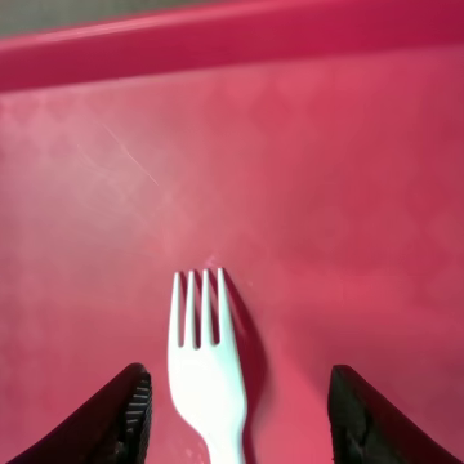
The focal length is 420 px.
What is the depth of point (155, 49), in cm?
13.2
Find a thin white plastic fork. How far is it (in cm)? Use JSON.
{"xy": [206, 382], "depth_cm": 13.3}
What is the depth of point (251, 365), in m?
0.138
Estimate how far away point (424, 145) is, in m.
0.117
